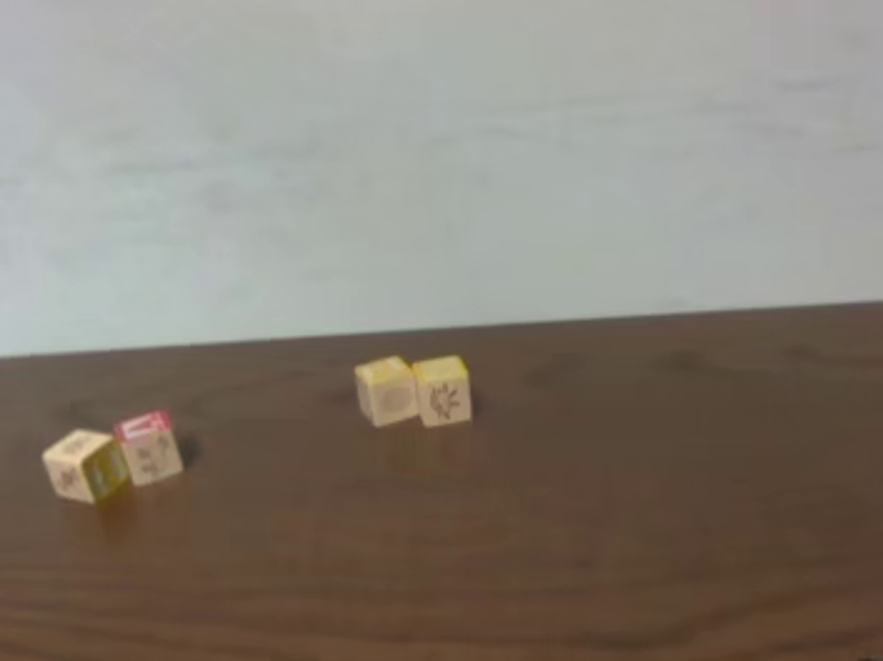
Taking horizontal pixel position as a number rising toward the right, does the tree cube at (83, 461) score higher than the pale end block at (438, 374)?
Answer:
No
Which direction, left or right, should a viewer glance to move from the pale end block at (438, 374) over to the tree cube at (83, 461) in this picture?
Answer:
Left
